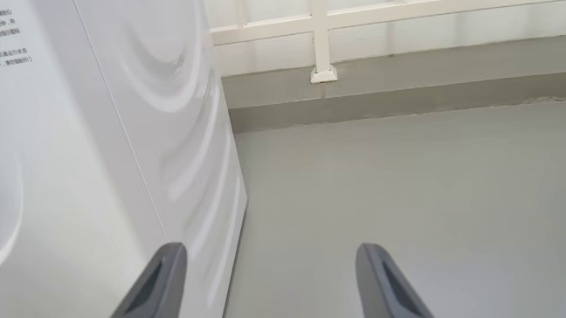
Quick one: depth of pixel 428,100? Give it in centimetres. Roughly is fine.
Close to 106 cm.

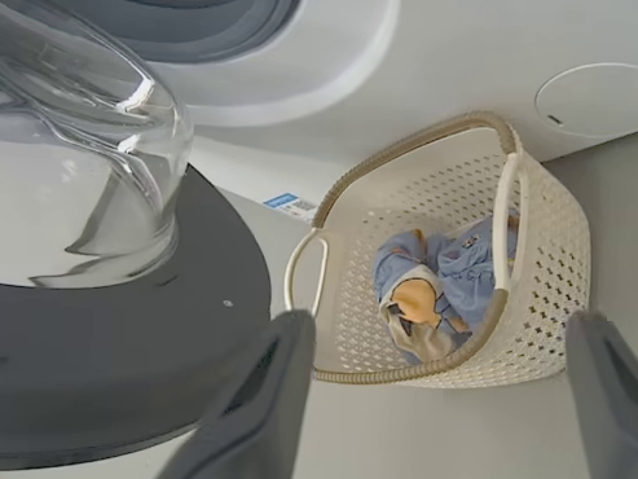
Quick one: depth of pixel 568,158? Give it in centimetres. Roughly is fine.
Close to 58 cm.

